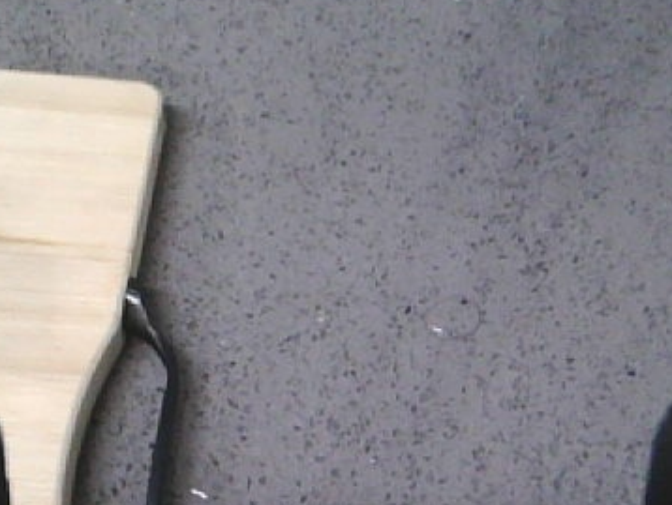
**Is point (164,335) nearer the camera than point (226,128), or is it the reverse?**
point (164,335)

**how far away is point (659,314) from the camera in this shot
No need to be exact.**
320 mm

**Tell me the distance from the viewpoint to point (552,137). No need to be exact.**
359 mm

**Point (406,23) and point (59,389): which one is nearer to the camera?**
point (59,389)

